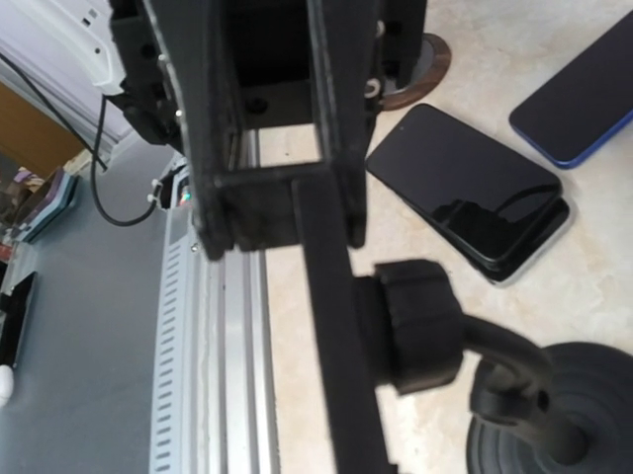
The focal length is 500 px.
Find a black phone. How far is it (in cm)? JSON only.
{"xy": [489, 199], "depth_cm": 31.9}
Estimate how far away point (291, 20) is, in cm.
12.3
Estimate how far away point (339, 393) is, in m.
0.081
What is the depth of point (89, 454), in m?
0.447
